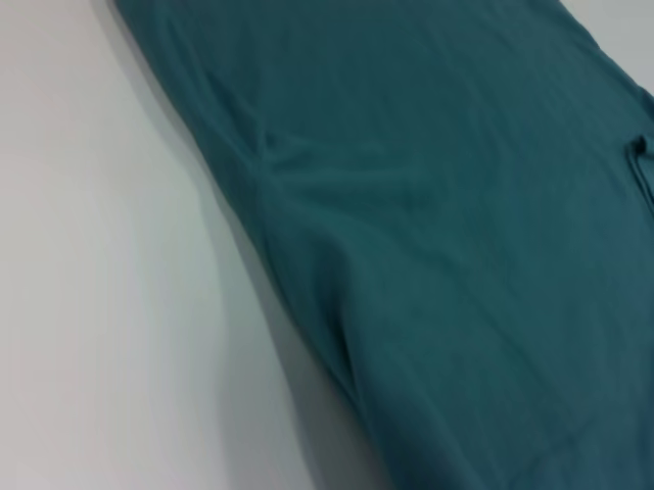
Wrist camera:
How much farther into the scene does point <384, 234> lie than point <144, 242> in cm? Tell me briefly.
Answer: The depth of point <384, 234> exceeds that of point <144, 242> by 5.8 centimeters.
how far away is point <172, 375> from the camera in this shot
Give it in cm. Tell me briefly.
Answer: The z-distance from the camera to point <172, 375> is 21.9 centimeters.
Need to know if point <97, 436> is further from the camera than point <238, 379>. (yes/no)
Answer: No
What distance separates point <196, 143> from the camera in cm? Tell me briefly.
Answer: In camera coordinates, point <196, 143> has a depth of 30.0 centimeters.
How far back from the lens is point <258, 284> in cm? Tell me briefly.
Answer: Point <258, 284> sits 26.1 centimeters from the camera.
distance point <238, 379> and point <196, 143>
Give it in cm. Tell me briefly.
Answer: Point <238, 379> and point <196, 143> sit about 12.5 centimeters from each other.
